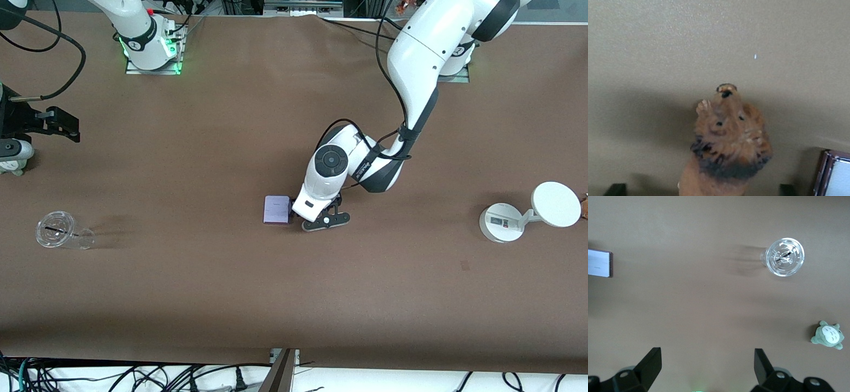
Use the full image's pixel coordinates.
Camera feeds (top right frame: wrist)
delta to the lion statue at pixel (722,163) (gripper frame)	Right: 11 millimetres, up: 36 millimetres and back: 48 millimetres.
